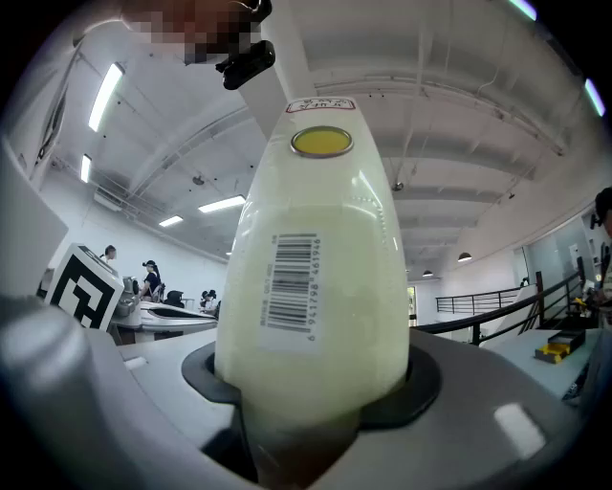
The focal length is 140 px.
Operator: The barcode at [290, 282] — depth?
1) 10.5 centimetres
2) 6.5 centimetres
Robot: 2
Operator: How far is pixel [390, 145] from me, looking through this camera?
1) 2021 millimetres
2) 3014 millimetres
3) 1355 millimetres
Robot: 1
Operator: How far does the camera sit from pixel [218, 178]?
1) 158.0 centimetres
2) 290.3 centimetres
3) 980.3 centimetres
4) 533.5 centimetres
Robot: 2
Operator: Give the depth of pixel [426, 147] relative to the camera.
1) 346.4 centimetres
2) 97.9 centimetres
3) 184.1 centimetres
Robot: 3
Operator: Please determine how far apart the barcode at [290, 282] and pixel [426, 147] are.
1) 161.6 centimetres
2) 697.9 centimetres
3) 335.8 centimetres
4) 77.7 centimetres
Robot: 3
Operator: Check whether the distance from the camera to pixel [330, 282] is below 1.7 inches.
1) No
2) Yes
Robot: 1
